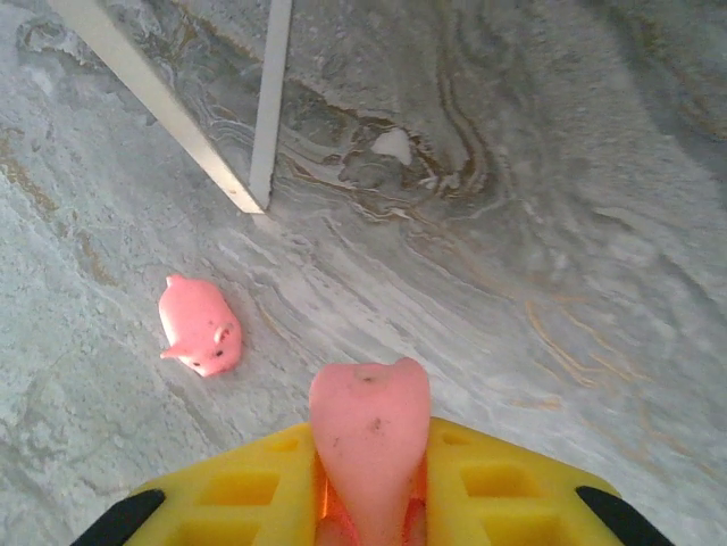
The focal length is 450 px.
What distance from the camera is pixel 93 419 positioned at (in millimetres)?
219

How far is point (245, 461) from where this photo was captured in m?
0.073

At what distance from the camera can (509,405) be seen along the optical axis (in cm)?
21.4

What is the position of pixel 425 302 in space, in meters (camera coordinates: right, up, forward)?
(0.030, -0.014, 0.223)

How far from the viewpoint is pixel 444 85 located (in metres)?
0.240

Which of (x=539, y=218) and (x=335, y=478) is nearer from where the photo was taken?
(x=335, y=478)

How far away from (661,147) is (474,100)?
0.332 ft

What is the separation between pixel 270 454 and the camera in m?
0.076

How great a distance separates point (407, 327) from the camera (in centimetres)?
22.1

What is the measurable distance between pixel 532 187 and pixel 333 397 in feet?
0.624

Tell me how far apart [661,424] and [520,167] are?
14.3 centimetres

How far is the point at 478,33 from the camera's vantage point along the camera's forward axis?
0.800ft

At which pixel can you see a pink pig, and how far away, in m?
(369, 438), 0.074 m

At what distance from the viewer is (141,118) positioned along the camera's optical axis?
24.2cm

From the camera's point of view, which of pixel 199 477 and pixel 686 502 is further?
pixel 686 502

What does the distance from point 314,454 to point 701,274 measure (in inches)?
9.11

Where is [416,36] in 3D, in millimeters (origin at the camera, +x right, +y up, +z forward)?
(28, 131, 245)
